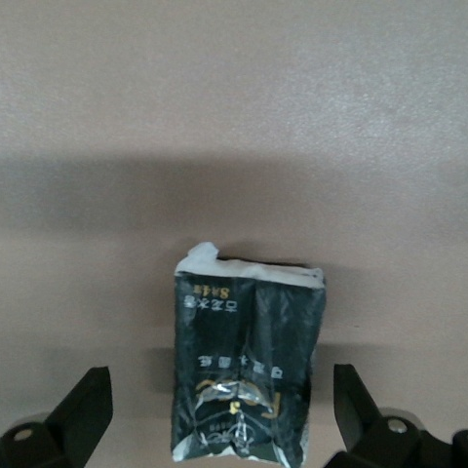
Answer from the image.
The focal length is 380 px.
Shift needed to aim at the dark printed wrapper, excluding any forward motion? Reply in plain English.
Needs 1.1 centimeters to the right and 2.1 centimeters up to point at the dark printed wrapper.
